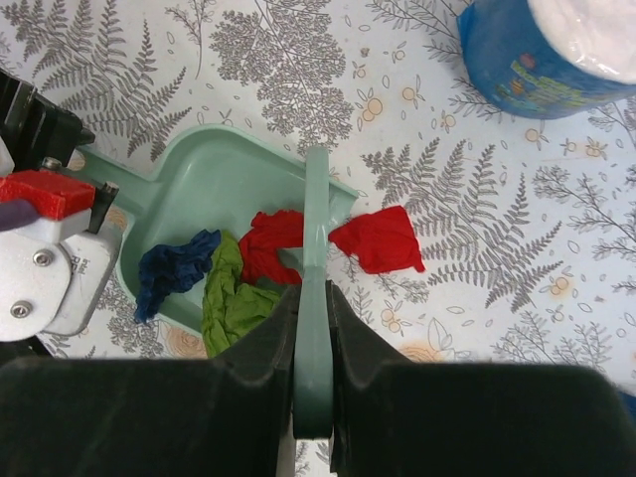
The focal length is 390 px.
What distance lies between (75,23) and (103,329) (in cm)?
23.1

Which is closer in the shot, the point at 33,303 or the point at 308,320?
the point at 308,320

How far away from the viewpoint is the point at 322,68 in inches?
10.61

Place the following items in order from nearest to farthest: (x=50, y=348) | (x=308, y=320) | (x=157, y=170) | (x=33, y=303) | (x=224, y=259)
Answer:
(x=308, y=320), (x=33, y=303), (x=157, y=170), (x=224, y=259), (x=50, y=348)

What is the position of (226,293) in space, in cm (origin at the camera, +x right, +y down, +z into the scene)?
(-6.3, 3.5, 26.6)

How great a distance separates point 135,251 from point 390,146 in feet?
0.63

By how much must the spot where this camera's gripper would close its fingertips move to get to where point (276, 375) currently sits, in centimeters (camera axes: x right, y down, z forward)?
(-0.6, 0.4, -8.1)

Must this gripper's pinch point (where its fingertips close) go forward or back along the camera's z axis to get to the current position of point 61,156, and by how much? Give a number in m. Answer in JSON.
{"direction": "forward", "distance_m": 0.019}

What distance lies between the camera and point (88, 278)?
0.441 feet

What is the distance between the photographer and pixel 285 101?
0.902 feet

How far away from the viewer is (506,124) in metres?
0.26

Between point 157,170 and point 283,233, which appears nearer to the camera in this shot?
point 157,170

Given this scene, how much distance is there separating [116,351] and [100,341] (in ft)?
0.05

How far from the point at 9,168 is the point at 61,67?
0.20m

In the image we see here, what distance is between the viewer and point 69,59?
0.28 meters

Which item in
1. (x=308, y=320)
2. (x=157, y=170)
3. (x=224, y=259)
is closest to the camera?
(x=308, y=320)

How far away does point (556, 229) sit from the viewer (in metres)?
0.27

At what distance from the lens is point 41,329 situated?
133 millimetres

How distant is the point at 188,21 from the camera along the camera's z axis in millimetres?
273

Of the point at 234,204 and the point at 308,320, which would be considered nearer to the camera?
the point at 308,320

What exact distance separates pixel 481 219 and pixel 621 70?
127 mm

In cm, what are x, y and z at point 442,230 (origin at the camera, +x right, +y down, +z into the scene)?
(8.8, -0.9, 27.7)

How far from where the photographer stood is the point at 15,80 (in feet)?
0.48

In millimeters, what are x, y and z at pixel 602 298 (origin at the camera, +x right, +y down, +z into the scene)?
(202, 40, 274)

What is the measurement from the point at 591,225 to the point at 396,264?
0.14 m

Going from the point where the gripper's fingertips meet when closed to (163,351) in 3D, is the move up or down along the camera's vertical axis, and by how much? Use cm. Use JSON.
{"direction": "down", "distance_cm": 6.7}

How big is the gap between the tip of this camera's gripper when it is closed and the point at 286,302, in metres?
0.03
